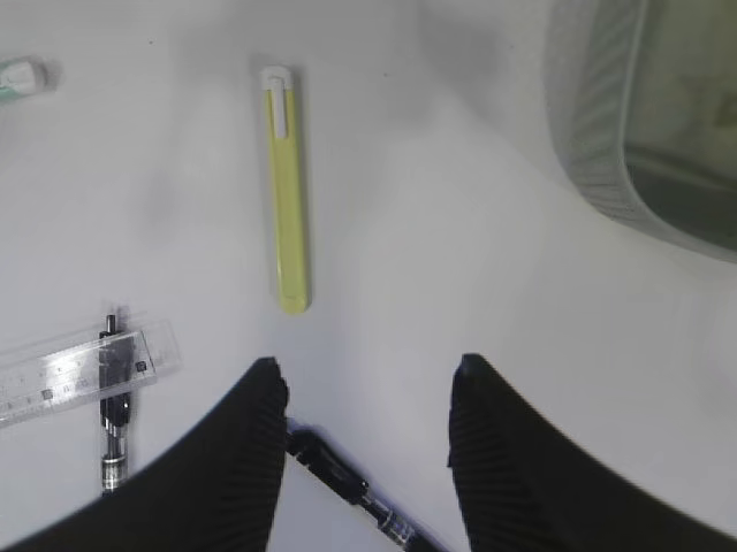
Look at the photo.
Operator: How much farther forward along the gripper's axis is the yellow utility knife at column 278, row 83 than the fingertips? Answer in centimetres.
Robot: Looking down the gripper's axis, the fingertips are behind the yellow utility knife at column 278, row 83 by 19.8 centimetres.
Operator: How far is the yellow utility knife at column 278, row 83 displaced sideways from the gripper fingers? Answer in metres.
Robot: With respect to the gripper tips, the lateral displacement of the yellow utility knife at column 278, row 83 is 0.040 metres to the left.
